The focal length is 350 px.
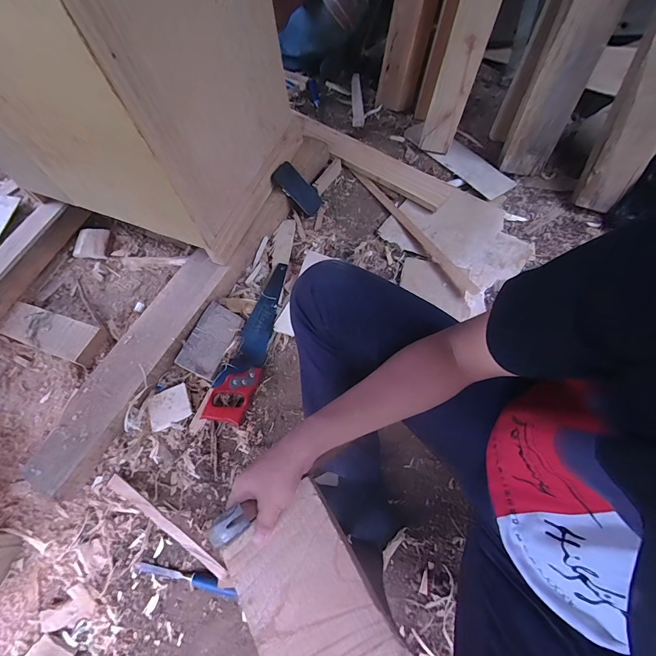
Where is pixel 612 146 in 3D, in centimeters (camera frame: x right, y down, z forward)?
(73.1, -46.5, 89.0)

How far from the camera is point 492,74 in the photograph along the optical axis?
127.3cm

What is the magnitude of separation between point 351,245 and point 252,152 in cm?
33.0

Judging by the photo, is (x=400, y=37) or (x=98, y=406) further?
(x=400, y=37)

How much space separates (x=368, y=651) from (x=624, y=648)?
22.5 centimetres

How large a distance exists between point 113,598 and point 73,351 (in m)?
0.526

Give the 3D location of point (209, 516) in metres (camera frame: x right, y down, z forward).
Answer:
(-0.242, 0.387, 0.710)

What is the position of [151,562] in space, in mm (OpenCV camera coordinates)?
(-357, 474, 702)

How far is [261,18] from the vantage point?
0.700m

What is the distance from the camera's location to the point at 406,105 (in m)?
1.133

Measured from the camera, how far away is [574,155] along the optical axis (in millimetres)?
1008

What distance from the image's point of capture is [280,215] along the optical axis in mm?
966

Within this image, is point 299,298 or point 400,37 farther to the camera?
point 400,37

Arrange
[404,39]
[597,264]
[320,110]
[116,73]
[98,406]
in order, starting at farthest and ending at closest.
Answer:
[320,110] > [404,39] > [98,406] > [116,73] > [597,264]

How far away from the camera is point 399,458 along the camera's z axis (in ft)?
2.354

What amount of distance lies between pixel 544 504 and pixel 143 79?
29.54 inches

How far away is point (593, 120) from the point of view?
1.020 m

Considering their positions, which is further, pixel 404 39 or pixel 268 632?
pixel 404 39

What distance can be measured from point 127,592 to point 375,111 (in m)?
1.460

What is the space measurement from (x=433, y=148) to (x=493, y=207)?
0.280 m

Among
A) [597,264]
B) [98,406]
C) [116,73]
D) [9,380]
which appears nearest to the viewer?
[597,264]

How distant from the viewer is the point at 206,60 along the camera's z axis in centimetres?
62.1

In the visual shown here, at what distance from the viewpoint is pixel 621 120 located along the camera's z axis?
883mm
